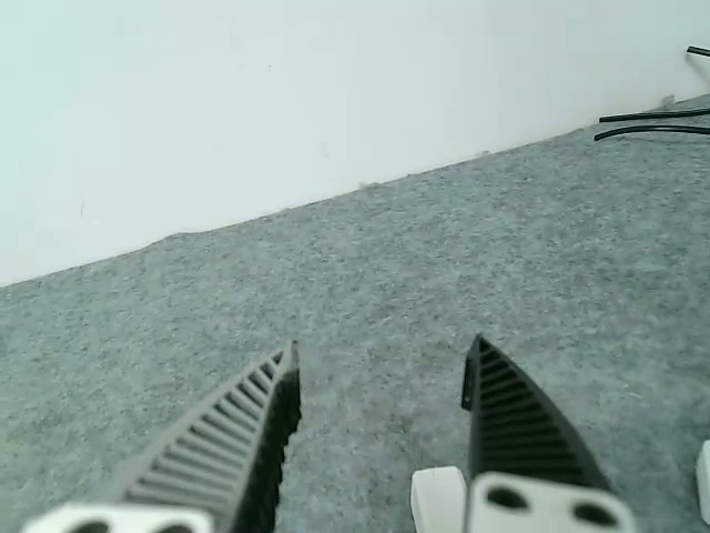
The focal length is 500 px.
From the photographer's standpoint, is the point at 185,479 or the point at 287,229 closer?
the point at 185,479

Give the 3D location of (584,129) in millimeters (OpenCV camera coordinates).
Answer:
(224, -134, 487)

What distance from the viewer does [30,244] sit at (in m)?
0.44

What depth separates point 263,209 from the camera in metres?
0.46

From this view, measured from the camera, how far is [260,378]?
109 millimetres

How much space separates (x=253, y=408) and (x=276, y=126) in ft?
1.18

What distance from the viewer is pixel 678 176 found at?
401 mm

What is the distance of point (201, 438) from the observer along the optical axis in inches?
3.57

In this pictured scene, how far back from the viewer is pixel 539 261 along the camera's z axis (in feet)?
1.13

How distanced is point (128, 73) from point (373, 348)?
0.911 feet

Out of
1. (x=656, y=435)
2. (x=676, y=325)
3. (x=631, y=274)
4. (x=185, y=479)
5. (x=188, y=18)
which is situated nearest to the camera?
(x=185, y=479)

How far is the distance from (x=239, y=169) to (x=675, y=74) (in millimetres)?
421

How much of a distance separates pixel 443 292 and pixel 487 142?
20.3 cm

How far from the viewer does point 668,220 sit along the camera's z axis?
0.36 m

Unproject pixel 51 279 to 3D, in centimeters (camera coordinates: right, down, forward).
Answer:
(-26.8, 1.0, 44.7)

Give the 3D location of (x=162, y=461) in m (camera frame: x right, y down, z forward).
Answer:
(-0.032, 0.033, 0.084)

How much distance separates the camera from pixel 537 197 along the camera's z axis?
1.346ft

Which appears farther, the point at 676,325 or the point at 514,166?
the point at 514,166

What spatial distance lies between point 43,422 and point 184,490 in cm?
28.8

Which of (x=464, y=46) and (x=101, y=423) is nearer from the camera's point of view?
(x=101, y=423)

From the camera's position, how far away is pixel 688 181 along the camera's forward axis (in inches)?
15.41

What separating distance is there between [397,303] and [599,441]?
14.4 centimetres

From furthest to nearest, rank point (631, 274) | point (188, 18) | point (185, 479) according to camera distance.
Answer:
point (188, 18)
point (631, 274)
point (185, 479)
